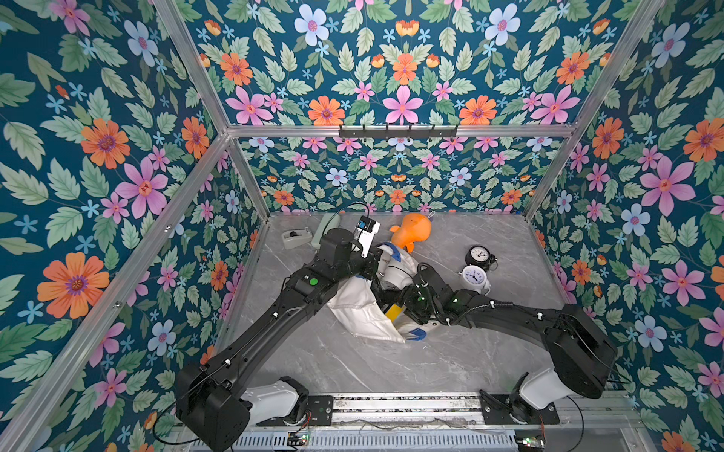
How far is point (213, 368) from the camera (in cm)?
41.2
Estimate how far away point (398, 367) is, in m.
0.834
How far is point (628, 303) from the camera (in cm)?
78.4
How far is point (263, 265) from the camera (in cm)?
108.4
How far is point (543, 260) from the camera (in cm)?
112.9
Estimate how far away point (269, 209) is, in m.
1.266
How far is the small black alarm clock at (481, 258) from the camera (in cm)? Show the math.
Real size ≈ 12.0 cm
Opposite edges: (466, 254), (496, 261)
Size in the image = √((496 − 466)² + (261 − 254)²) = 31 px
Focal length ≈ 280 px
Distance from the camera = focal length × real size ÷ size in the image = 280 × 12.0 ÷ 31 = 108.4 cm
